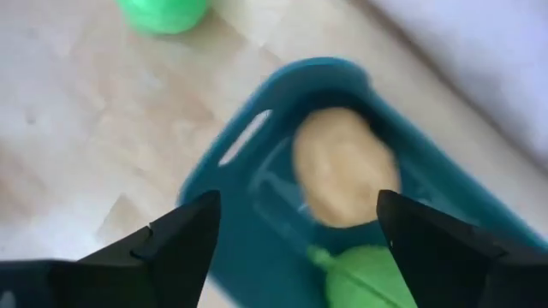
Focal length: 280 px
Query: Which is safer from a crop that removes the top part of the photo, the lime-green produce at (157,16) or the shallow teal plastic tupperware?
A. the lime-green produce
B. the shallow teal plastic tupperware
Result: B.
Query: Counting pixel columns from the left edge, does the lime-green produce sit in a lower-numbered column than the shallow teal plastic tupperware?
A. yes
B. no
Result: A.
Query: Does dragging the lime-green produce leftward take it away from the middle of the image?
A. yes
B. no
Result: A.
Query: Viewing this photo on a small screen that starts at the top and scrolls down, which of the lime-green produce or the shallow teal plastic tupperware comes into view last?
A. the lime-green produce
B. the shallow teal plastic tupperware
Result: B.
